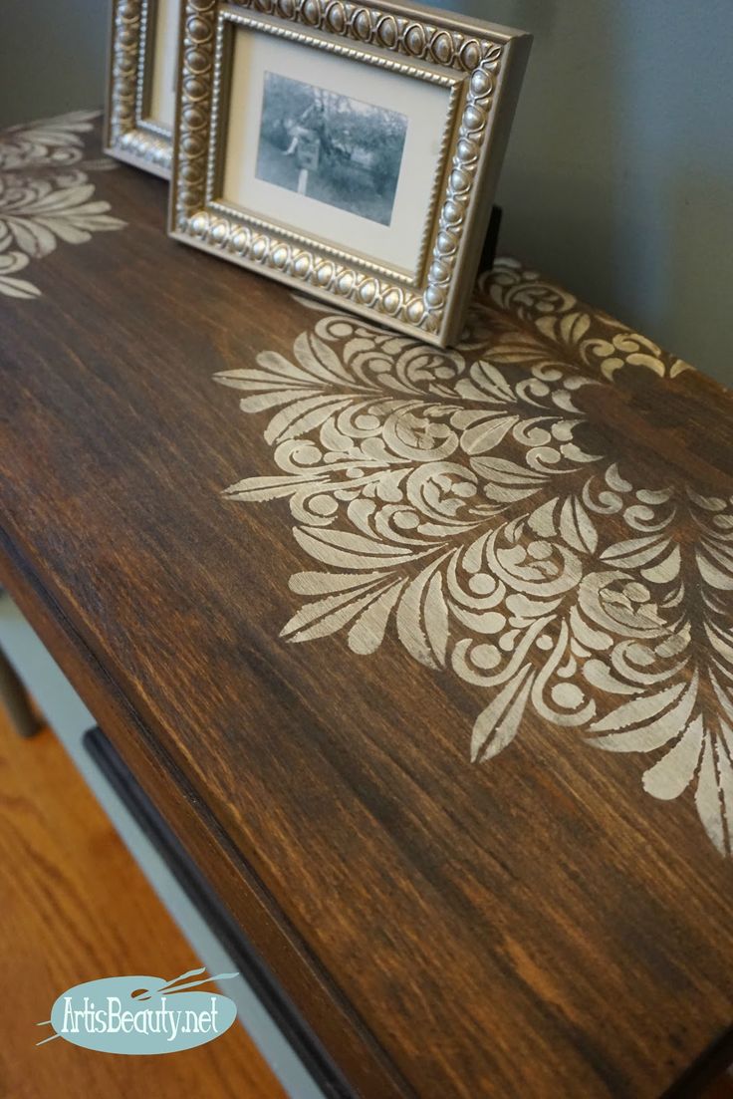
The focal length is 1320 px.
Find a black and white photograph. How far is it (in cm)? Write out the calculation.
Location: (331, 147)
Edges: (263, 106), (395, 187)
Size in pixels = √((395 − 263)² + (187 − 106)²) = 155 px
True size ≈ 11.3 cm
Depth = focal length × true size / size in pixels = 1320 × 11.3 / 155 = 96.2 cm
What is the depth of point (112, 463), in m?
0.85
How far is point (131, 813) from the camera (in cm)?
100.2
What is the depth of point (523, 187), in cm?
111.4
